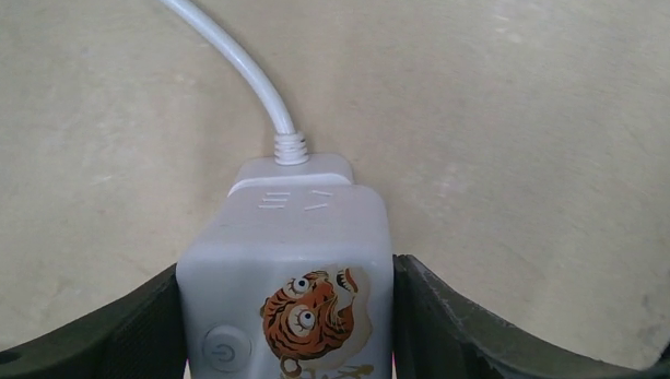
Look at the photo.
depth reading for point x=255, y=367 (metres):
0.121
range point x=521, y=276 to point x=300, y=166 (metres):
0.121
point x=521, y=276 depth value (metres):
0.225
estimated depth of point x=180, y=61 (metres):
0.187
3D dist point x=255, y=367 to point x=344, y=85 (metres):
0.117
point x=143, y=240 distance to camera (metres):
0.208
point x=537, y=91 observed depth (metres):
0.199
viewer distance to point x=300, y=166 (metres):
0.186
